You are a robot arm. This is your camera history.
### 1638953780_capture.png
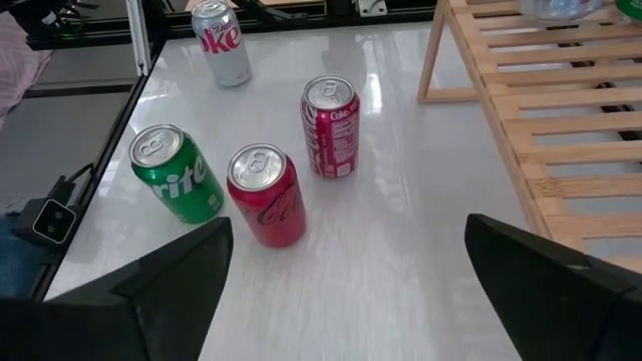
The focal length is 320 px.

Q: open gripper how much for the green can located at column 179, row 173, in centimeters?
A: about 6.4cm
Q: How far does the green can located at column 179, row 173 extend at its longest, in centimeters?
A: about 12.6cm
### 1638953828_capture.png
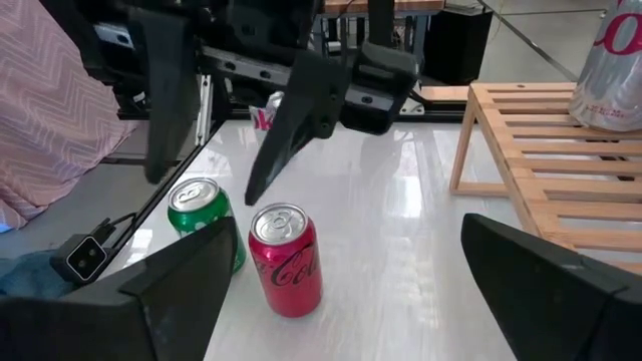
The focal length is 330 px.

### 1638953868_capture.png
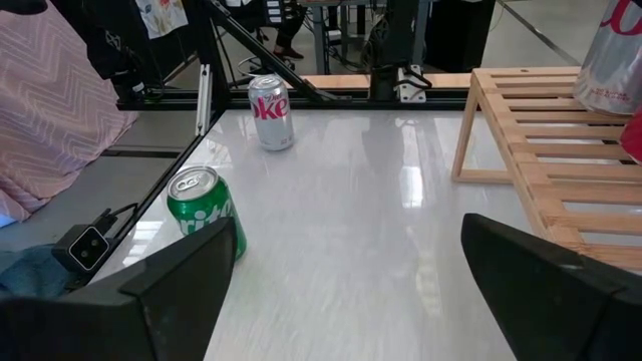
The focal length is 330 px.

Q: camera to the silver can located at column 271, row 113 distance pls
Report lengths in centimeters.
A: about 55.4cm
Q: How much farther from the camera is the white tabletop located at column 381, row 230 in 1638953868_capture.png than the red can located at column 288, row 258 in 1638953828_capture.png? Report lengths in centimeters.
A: 14.8cm
